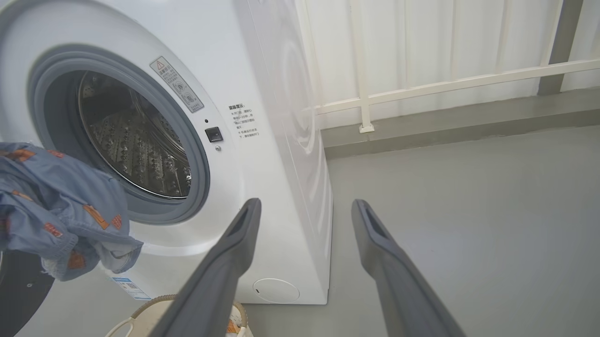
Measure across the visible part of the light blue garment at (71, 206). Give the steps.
True size ≈ 15.5 cm
Endpoints: (71, 157), (71, 279)
Apparent size = 279 − 157 = 122 px
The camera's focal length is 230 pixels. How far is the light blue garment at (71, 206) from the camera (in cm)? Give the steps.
Distance from the camera = focal length × true size ÷ apparent size = 230 × 15.5 ÷ 122 = 29.2 cm
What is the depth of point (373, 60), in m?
1.108
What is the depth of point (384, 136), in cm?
109.6
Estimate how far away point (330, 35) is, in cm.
106.7
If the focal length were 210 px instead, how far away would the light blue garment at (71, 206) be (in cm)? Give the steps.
Distance from the camera = focal length × true size ÷ apparent size = 210 × 15.5 ÷ 122 = 26.7 cm
